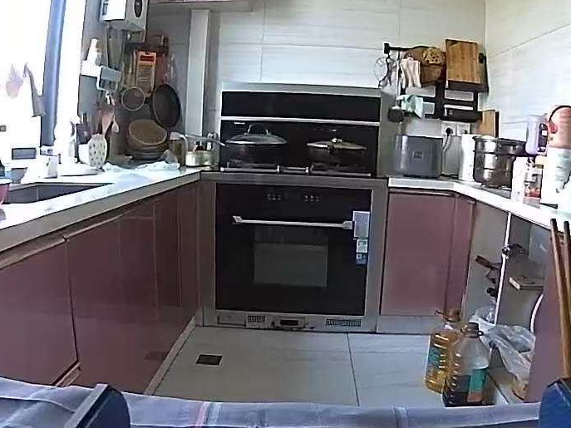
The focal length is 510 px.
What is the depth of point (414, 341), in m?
2.50
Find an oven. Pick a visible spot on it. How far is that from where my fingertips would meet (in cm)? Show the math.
Where the fingertips would meet: at (332, 375), depth: about 13.1 cm
Oven: at (294, 246), depth: about 248.4 cm
Forward = object depth - fingertip depth = 248.4 - 13.1 = 235.3 cm
Right of the fingertips: about -18.8 cm
Down from the fingertips: about -1.2 cm
Distance = sqrt(forward^2 + right^2 + down^2) = sqrt(235.3^2 + (-18.8)^2 + (-1.2)^2) = 236.1 cm
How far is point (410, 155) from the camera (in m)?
2.57
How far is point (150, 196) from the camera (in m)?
1.74
